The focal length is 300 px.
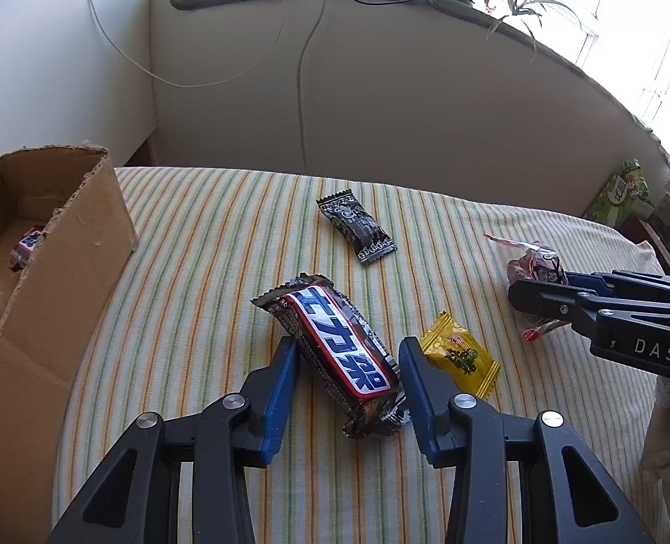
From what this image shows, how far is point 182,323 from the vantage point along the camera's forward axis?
0.132 meters

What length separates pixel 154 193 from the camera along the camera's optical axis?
0.181m

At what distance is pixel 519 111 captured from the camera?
469mm

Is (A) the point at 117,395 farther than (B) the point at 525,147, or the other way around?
(B) the point at 525,147

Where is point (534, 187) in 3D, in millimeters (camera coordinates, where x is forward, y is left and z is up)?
(626, -511, 217)

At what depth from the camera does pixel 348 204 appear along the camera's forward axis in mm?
190

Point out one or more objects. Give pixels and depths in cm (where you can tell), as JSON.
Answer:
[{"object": "yellow candy", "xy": [460, 361], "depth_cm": 13.2}, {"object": "black packet", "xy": [358, 227], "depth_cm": 17.5}, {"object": "striped cloth", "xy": [209, 261], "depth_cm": 15.7}, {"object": "dark chocolate bar", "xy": [336, 344], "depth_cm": 11.2}, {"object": "open cardboard box", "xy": [63, 275]}, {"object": "bag", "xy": [531, 261], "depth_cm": 15.1}]

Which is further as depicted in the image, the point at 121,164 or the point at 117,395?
the point at 121,164

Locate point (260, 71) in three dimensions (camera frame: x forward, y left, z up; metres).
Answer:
(0.420, 0.132, 0.343)

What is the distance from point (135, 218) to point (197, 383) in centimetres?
12.2

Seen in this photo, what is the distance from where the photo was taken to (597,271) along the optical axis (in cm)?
20.8

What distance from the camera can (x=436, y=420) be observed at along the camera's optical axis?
71 mm

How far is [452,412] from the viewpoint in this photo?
7.2cm

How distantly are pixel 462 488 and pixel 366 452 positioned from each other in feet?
0.229

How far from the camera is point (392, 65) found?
417mm

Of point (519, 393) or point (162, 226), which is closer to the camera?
point (519, 393)

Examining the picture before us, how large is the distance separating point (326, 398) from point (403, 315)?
0.061 metres

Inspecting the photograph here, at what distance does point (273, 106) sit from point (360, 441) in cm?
53.0
